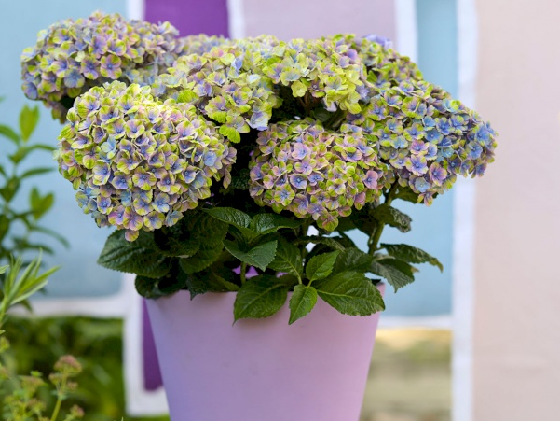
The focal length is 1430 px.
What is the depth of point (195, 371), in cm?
146.4
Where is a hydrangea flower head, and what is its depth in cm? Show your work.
Position in the image: (138, 158)
Edges: (60, 138), (227, 178)
Size in the image = sqrt((227 - 60)^2 + (178 - 138)^2) = 172 px
True size ≈ 16.0 cm
Distance from the camera = focal length * true size / size in the image = 1430 * 16.0 / 172 = 133.0 cm
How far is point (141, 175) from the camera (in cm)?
131.8
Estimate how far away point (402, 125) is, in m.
1.405
